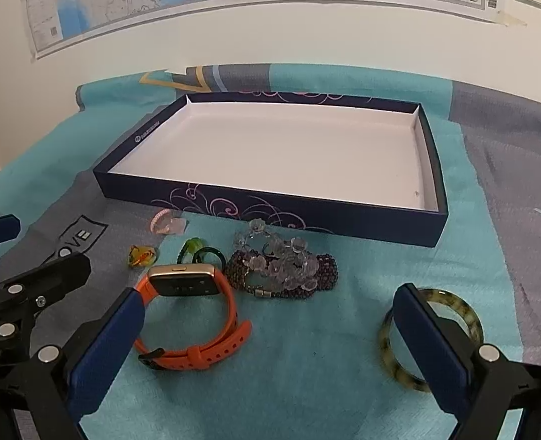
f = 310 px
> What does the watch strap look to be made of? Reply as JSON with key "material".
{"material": "rubber or silicone"}
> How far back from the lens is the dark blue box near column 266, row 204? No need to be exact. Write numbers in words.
Twenty-one centimetres.
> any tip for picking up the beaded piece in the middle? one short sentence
Grip it gently so the beads don't get crushed or snagged.
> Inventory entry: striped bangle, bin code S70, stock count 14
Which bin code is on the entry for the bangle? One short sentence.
The bangle's bin code is S70.
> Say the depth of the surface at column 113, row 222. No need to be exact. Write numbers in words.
Twenty-four centimetres.
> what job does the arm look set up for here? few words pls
sorting accessories into a box
